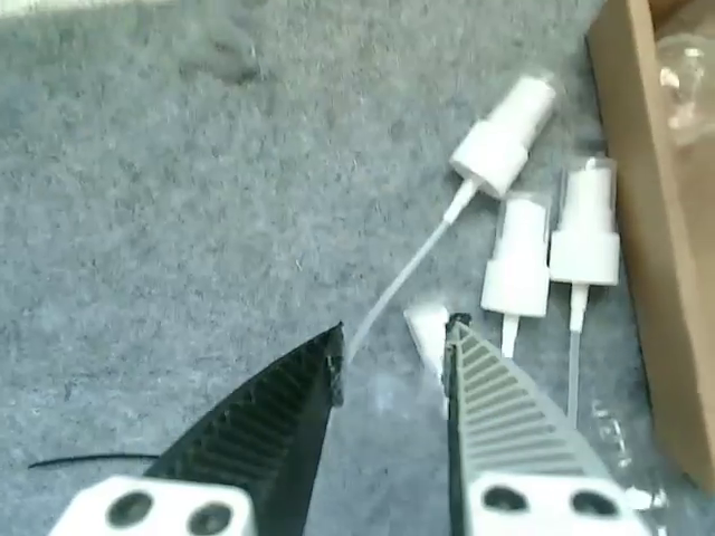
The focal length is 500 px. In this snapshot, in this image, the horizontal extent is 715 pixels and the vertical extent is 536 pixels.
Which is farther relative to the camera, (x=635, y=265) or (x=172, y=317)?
(x=172, y=317)

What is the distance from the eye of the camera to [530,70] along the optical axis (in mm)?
184

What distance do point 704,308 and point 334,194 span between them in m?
0.143

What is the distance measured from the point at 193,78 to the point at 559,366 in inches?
7.11

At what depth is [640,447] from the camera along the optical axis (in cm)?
19.4

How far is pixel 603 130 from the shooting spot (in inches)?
7.09

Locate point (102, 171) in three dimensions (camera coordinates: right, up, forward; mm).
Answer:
(-104, 39, 207)

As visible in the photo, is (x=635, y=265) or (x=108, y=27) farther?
(x=108, y=27)

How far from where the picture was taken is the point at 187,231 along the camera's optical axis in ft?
0.674

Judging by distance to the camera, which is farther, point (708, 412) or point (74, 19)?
point (74, 19)

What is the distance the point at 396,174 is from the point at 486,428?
4.70 inches

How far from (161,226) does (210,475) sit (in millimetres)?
143

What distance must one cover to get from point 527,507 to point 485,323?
0.414ft

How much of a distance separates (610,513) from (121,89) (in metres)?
0.212

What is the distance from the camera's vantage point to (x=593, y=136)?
18.4cm

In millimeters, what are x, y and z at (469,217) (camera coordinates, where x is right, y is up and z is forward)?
(43, 19, 192)

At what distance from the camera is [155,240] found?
0.681ft

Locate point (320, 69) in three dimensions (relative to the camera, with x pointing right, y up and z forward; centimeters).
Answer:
(-1.4, 7.5, 19.2)

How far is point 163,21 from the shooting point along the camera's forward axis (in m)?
0.197

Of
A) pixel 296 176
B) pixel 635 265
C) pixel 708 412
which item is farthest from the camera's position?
pixel 296 176

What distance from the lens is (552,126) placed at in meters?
0.185

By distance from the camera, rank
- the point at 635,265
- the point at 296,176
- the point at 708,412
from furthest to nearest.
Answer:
the point at 296,176, the point at 635,265, the point at 708,412

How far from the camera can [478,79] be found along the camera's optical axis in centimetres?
18.6
